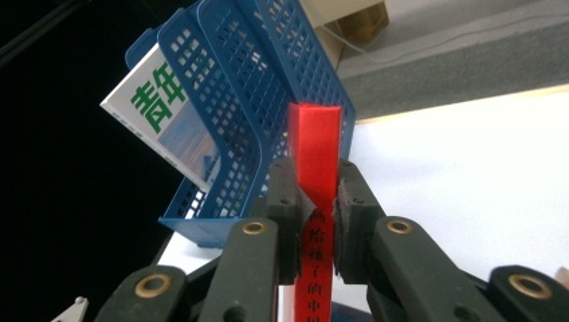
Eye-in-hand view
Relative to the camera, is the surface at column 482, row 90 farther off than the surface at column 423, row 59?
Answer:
no
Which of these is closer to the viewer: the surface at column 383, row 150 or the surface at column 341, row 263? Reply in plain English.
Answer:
Looking at the surface at column 383, row 150 and the surface at column 341, row 263, the camera sits closer to the surface at column 341, row 263.
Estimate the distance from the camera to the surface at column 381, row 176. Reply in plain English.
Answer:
The distance between the lens and the surface at column 381, row 176 is 0.396 m.
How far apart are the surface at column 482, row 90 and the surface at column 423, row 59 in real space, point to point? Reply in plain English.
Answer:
The distance from the surface at column 482, row 90 to the surface at column 423, row 59 is 0.385 m.
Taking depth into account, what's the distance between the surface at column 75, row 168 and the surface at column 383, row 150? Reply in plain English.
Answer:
A string stretched from the surface at column 75, row 168 to the surface at column 383, row 150 would measure 1.142 m.
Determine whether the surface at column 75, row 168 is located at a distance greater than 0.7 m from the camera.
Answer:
yes
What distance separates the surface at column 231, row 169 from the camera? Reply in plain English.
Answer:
Measured from the camera, the surface at column 231, row 169 is 0.468 m away.
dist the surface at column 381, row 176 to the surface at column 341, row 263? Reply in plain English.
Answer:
Measured in 3D, the distance from the surface at column 381, row 176 to the surface at column 341, row 263 is 0.333 m.
